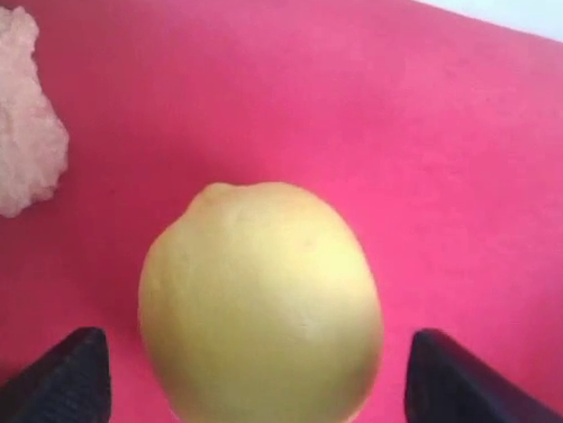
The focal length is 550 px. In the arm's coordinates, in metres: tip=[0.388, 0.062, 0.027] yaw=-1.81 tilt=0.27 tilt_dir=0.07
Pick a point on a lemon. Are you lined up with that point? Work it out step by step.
Lemon: pixel (259, 304)
Going straight down, the gripper lands at: (263, 369)
Gap right in the picture ≈ -0.001 m
Gap up in the picture ≈ 0.017 m
Picture right, in the arm's axes = (cos(yaw), sin(yaw)) = (cos(-1.81), sin(-1.81)) = (-0.237, -0.972)
Picture up, in the arm's axes = (-sin(yaw), cos(yaw)) = (0.972, -0.237)
Move = gap right · picture right + gap up · picture up = -0.001 · (-0.237, -0.972) + 0.017 · (0.972, -0.237) = (0.017, -0.003) m
New position = tip + move = (0.388, 0.062) + (0.017, -0.003) = (0.405, 0.059) m
Length of the move = √(0.017² + (-0.003)²) = 0.017 m
Lined up (within 0.02 m)? 0.017 < 0.02, so yes
